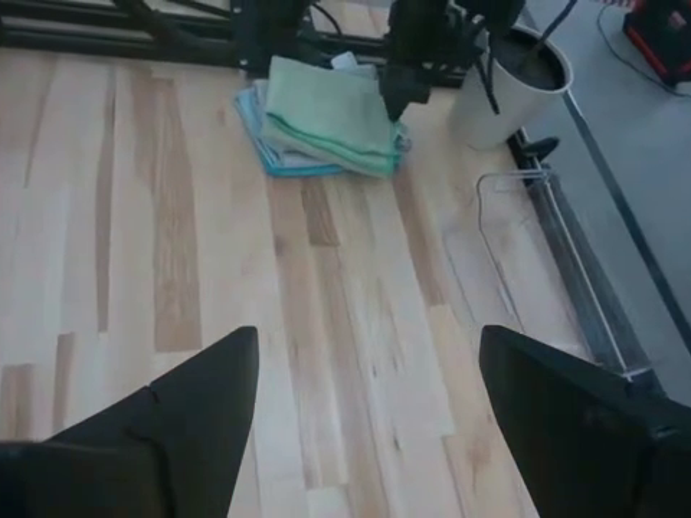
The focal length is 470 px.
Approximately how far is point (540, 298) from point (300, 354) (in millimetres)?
344

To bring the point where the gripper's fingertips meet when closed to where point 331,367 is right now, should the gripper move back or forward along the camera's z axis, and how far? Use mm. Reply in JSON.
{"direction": "forward", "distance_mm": 396}

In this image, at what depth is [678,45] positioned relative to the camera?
9.099ft

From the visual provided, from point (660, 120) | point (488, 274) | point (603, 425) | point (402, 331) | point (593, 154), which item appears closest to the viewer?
point (603, 425)

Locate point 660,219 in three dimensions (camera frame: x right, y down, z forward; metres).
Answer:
(1.553, -0.195, 2.363)

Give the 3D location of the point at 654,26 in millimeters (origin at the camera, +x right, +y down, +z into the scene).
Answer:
(1840, -1387, 2854)

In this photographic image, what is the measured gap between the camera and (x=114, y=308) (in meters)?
0.462

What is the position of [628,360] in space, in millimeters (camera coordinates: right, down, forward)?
(364, 131, 615)

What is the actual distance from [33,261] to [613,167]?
265.0 cm

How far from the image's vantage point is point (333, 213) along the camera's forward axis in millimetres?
598

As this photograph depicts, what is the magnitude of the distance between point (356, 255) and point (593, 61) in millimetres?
2925

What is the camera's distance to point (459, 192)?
26.93 inches

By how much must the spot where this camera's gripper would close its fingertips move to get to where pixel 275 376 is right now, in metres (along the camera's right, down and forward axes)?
(-0.079, 0.102, 0.373)

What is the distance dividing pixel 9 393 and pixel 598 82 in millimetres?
3146

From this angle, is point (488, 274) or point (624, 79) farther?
point (624, 79)

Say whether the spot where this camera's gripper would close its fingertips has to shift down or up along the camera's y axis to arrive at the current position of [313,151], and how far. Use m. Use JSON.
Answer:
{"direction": "up", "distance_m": 0.153}

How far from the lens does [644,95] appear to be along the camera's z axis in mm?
2810

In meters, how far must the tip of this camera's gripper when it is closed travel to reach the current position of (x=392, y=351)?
0.439

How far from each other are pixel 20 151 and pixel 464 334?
554mm

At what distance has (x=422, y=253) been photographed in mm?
612

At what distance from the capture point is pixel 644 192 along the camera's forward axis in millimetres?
2429

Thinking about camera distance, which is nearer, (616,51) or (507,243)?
(507,243)

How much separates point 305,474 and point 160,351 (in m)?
0.186

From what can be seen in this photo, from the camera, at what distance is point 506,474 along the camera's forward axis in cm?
51.3

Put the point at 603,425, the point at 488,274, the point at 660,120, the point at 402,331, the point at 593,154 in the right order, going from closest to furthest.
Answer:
the point at 603,425 < the point at 402,331 < the point at 488,274 < the point at 593,154 < the point at 660,120

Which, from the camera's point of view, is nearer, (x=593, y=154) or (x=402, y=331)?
(x=402, y=331)

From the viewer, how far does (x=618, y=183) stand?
239.4 centimetres
